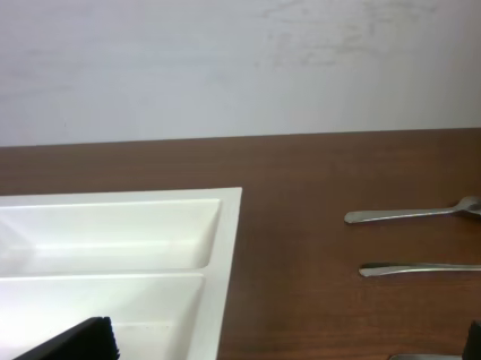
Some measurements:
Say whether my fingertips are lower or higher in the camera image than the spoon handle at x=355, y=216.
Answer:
In the camera image, the fingertips appear lower than the spoon handle at x=355, y=216.
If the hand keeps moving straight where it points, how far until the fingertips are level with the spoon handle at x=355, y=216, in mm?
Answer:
About 299 mm along the axis.
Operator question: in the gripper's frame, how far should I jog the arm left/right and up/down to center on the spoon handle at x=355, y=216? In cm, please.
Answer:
Aligning the claw with the spoon handle at x=355, y=216 in the end effector's frame takes 7.6 cm right and 11.6 cm down.
